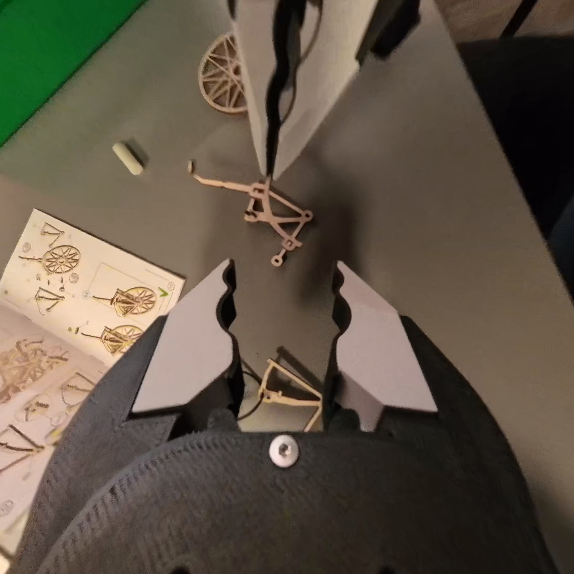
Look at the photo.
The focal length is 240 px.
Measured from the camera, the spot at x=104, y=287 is 19.6 cm away.
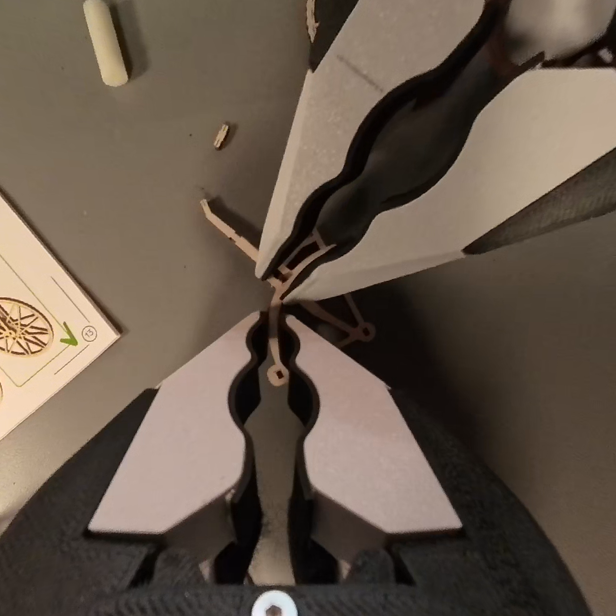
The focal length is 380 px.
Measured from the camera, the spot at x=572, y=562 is 15.3 cm away.
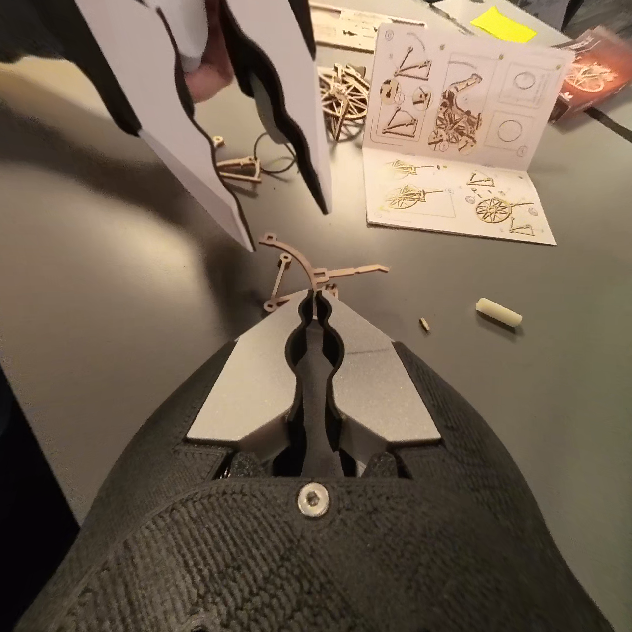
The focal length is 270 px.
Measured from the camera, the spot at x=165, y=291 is 16.3 cm away.
